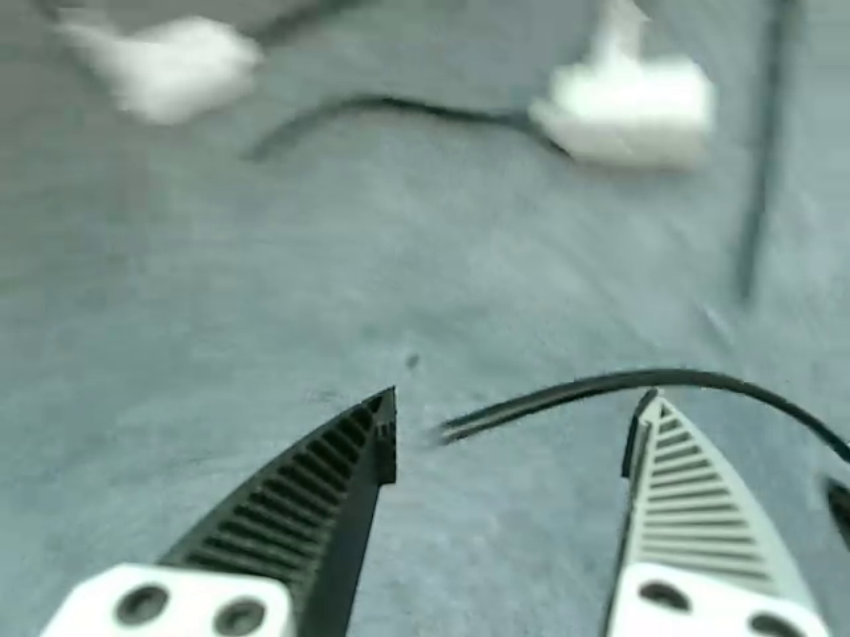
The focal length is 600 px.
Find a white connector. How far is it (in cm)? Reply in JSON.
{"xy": [173, 72], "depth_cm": 26.1}
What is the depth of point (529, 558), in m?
0.23
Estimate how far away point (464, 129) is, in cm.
24.7
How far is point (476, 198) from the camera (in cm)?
24.4
